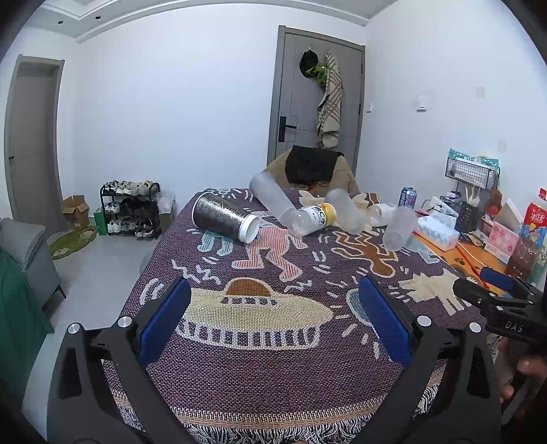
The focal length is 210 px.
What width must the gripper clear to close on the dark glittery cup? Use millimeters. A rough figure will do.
Around 73mm, I'd say.

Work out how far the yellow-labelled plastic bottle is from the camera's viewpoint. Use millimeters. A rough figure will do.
The camera is 474mm from the yellow-labelled plastic bottle.

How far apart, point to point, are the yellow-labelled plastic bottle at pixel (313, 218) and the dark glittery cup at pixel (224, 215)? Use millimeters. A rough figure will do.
Close to 197mm.

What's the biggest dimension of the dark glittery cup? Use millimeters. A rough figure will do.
I'd guess 154mm.

